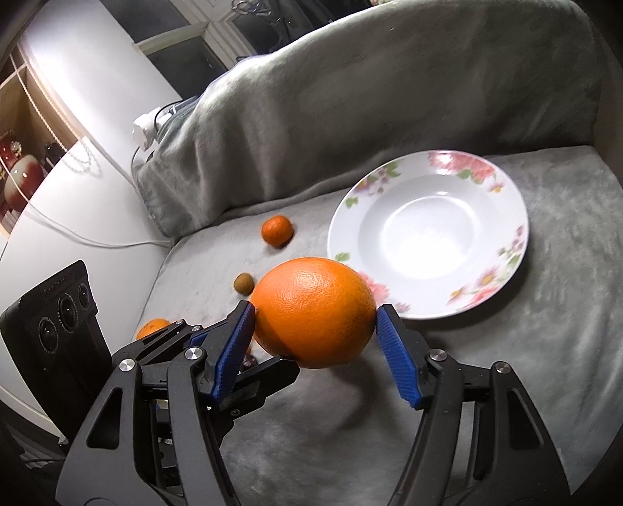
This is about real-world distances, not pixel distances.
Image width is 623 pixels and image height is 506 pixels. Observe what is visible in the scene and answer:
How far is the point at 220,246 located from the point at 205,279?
64mm

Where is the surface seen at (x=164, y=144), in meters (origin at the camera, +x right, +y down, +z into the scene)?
(-0.239, -0.163, 0.306)

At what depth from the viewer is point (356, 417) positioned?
13.6 cm

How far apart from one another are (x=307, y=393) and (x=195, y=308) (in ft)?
0.782

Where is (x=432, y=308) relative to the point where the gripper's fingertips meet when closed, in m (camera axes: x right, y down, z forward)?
(0.076, 0.004, 0.009)

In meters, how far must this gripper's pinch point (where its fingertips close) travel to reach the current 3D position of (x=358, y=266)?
0.083

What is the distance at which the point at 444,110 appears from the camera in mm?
194

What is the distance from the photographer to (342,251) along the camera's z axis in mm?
212

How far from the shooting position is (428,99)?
19.0 cm

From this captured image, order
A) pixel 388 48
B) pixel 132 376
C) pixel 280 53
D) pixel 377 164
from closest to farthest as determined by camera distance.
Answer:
pixel 132 376 < pixel 388 48 < pixel 280 53 < pixel 377 164

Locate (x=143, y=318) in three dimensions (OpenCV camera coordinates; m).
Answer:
(-0.373, 0.161, 0.414)

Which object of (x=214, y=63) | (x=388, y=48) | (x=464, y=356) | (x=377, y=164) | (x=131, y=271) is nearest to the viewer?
(x=464, y=356)

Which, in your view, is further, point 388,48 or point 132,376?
point 388,48

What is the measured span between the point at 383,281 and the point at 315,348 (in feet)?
0.307

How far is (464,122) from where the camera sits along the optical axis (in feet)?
0.639

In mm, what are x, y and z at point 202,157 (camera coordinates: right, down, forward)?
(-163, -132, 312)

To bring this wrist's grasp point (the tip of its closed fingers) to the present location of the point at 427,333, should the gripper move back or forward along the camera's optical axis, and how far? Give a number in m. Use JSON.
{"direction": "forward", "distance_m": 0.021}

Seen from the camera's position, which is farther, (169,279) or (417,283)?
(169,279)

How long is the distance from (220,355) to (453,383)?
0.079m

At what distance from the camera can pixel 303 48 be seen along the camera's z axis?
0.181m

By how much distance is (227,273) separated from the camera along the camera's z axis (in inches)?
13.12

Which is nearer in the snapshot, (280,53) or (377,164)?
(280,53)

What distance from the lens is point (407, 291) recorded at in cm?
16.8

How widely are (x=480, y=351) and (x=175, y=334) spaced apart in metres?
0.221

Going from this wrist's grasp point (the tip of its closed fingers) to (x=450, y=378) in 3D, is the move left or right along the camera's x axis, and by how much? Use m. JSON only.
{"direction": "right", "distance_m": 0.044}

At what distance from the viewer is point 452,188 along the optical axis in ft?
0.655

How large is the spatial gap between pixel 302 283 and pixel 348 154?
21.4 centimetres
